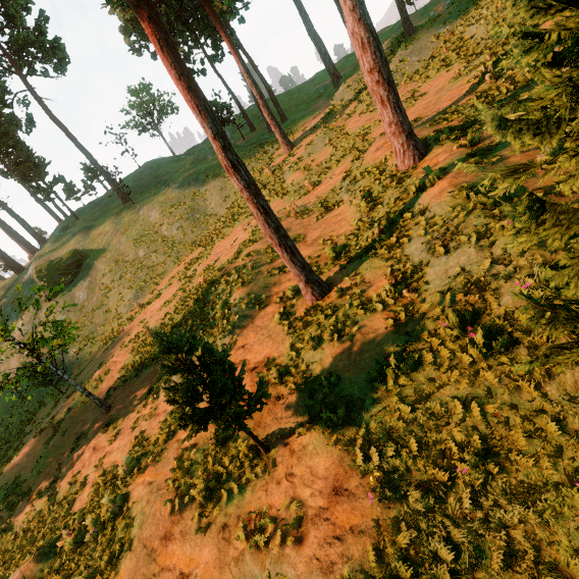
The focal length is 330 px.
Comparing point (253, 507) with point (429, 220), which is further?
point (429, 220)

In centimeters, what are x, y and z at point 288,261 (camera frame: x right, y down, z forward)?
(-3, -84, 996)

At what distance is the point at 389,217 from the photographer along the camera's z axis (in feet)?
36.2

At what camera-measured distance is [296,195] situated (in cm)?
2098

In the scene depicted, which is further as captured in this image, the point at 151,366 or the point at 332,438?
the point at 151,366

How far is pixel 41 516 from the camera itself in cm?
1290

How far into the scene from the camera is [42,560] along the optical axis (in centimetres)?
967

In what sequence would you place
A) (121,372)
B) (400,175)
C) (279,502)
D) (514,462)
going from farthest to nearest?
(121,372)
(400,175)
(279,502)
(514,462)

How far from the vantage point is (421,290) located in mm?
7635

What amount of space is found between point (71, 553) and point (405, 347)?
444 inches

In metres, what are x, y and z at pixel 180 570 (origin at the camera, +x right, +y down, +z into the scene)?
(-2.12, 5.48, 6.14)

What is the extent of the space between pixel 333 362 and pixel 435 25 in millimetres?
29206

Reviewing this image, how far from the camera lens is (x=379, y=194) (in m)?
12.9

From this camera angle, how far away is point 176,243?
107 feet

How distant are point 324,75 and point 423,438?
55.5m

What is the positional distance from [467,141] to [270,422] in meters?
10.7

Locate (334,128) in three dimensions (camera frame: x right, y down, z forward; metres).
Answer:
(3.34, -11.92, 24.76)

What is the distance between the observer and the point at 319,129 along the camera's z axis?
95.5ft

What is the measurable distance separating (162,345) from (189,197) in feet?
111

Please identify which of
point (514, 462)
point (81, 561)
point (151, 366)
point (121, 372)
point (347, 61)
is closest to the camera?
point (514, 462)

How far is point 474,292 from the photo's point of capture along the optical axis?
629 cm

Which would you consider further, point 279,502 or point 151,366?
point 151,366

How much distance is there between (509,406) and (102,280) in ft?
122
